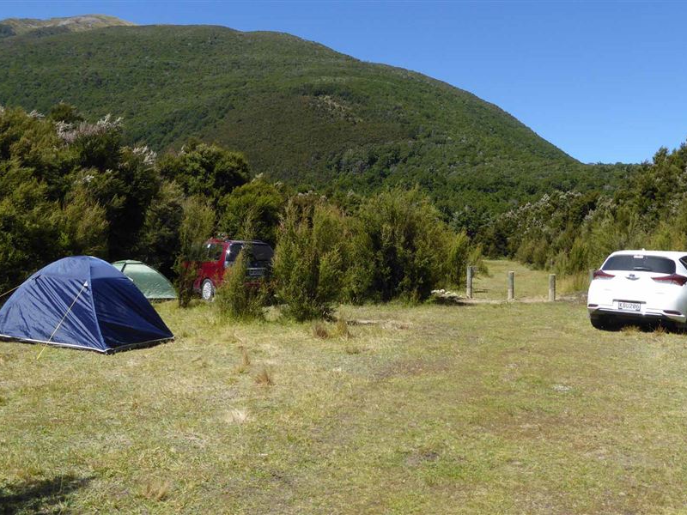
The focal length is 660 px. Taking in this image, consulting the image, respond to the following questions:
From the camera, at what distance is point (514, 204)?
59.9 metres

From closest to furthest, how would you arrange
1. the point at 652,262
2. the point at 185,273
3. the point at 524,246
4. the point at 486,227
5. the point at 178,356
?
the point at 178,356 → the point at 652,262 → the point at 185,273 → the point at 524,246 → the point at 486,227

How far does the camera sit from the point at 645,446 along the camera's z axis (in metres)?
5.42

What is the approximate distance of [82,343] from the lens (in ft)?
32.5

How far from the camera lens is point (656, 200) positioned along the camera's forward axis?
34.4m

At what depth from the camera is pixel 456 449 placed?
214 inches

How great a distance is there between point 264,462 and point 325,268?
7.78m

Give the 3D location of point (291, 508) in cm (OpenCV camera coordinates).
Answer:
(-34, 164, 432)

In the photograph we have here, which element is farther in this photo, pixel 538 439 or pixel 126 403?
pixel 126 403

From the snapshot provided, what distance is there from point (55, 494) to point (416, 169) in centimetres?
7051

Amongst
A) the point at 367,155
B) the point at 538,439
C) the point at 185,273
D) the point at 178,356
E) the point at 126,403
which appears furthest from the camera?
the point at 367,155

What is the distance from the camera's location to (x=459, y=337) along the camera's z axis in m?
11.6

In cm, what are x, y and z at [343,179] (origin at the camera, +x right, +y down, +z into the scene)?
(9, -820, 6957)

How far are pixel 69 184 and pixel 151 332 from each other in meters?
9.25

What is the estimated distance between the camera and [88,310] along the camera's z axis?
33.5 feet

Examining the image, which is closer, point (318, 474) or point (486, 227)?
point (318, 474)

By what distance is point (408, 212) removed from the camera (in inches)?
660

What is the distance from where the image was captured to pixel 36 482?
4.74 m

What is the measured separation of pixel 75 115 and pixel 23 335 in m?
15.9

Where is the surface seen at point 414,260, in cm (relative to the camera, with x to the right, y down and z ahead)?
(180, 7, 1659)

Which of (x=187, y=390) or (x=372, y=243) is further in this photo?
(x=372, y=243)

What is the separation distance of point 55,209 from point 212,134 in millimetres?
67035

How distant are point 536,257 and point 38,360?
102 feet
